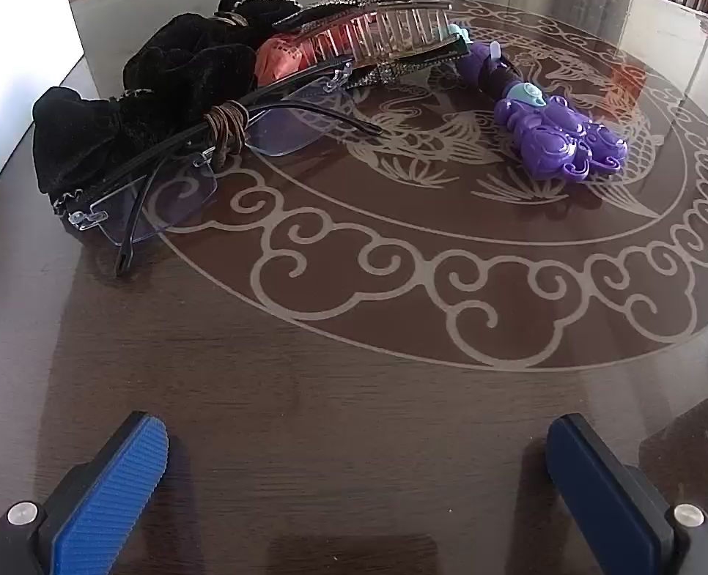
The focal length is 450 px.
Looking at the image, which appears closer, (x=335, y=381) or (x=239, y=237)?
(x=335, y=381)

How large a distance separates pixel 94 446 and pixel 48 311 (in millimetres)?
58

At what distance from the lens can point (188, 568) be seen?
9.2cm

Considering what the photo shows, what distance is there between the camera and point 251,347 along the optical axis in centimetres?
13.0

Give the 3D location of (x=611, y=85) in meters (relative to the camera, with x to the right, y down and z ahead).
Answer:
(0.168, -0.132, 0.239)

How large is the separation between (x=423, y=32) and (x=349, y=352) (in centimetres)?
16.1

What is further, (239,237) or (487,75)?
(487,75)

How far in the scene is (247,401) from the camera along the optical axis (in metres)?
0.12

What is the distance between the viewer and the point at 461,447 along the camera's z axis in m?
0.11

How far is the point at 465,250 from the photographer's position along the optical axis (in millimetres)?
152

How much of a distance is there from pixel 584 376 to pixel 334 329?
0.257 ft

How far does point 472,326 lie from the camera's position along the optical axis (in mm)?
134

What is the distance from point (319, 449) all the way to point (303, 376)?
2.2 centimetres

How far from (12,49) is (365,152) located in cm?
22.4

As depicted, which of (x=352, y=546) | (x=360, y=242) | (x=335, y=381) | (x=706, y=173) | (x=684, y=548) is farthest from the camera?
(x=706, y=173)

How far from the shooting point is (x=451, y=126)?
197 millimetres

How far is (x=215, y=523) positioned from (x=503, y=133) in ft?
0.64

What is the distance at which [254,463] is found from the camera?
0.11 meters

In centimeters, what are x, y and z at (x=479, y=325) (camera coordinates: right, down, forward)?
(3.9, 1.2, 13.5)

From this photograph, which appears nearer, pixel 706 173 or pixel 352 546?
pixel 352 546

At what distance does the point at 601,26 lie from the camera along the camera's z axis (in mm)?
314

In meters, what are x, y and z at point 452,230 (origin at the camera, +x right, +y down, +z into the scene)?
(0.035, -0.020, 0.157)

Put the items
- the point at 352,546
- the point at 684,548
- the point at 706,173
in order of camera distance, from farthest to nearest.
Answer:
1. the point at 706,173
2. the point at 352,546
3. the point at 684,548
